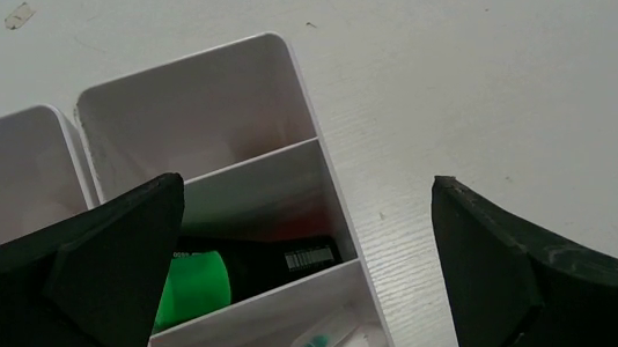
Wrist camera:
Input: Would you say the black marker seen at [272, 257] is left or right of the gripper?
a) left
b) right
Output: a
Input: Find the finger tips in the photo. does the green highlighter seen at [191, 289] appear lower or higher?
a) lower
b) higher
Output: a
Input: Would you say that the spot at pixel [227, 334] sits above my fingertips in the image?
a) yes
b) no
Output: b
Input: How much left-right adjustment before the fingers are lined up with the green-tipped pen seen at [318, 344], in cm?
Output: 0.4 cm to the right
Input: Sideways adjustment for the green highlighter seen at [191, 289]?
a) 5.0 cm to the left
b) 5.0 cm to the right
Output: a
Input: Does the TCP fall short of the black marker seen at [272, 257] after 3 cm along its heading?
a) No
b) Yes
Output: a
